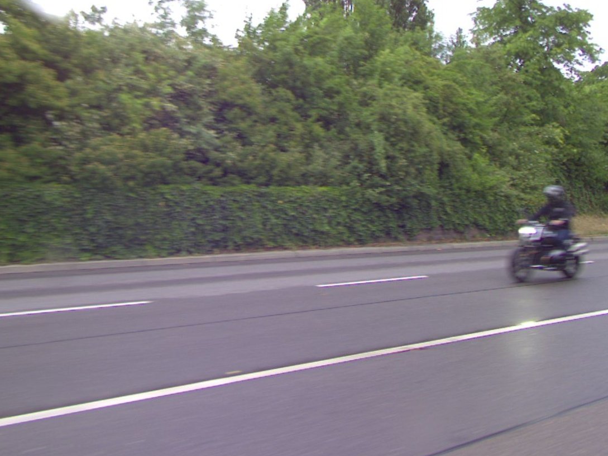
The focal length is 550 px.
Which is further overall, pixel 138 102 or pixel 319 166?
pixel 319 166

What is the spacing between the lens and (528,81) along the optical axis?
27.7 meters

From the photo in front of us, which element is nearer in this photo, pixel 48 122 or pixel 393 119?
pixel 48 122

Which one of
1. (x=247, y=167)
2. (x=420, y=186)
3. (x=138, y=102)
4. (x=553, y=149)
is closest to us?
(x=138, y=102)

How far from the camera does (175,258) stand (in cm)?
1115

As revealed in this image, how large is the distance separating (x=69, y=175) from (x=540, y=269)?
941 centimetres

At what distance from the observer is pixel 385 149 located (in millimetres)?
15545

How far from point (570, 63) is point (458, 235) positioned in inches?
542

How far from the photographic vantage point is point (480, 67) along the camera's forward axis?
71.6 ft

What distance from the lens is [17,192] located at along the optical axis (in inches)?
384

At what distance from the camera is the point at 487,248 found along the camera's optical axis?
1584 centimetres

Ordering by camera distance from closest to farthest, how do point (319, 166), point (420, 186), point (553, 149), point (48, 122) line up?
point (48, 122), point (319, 166), point (420, 186), point (553, 149)

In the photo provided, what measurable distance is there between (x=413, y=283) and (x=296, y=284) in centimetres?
201

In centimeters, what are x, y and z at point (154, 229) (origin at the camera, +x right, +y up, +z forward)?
(-317, -4, 1142)

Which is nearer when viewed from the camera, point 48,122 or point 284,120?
point 48,122

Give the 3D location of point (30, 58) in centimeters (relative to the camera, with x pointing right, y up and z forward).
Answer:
(-556, 332, 1037)

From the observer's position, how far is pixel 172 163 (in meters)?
12.2

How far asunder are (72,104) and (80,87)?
0.47m

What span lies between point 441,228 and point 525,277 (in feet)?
23.2

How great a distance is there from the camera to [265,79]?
1660 cm

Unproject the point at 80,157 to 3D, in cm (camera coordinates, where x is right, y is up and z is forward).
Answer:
(-466, 140, 1090)

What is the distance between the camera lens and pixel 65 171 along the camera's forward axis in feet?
34.7

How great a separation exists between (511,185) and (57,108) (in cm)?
1516
